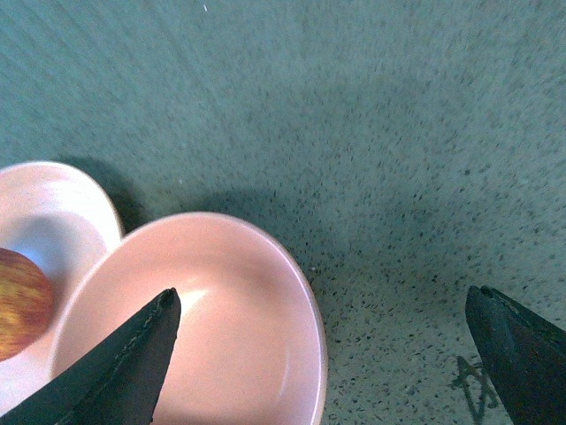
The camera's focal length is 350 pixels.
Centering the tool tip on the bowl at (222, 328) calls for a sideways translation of 4.5 cm left.
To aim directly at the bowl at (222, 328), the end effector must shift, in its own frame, down.
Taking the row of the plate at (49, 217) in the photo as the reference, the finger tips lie below it.
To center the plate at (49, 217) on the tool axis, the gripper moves 19.2 cm left and 6.7 cm down.
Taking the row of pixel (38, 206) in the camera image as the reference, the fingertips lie below it.
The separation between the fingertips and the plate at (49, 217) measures 25.8 cm.
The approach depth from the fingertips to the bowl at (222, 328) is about 7.2 cm.
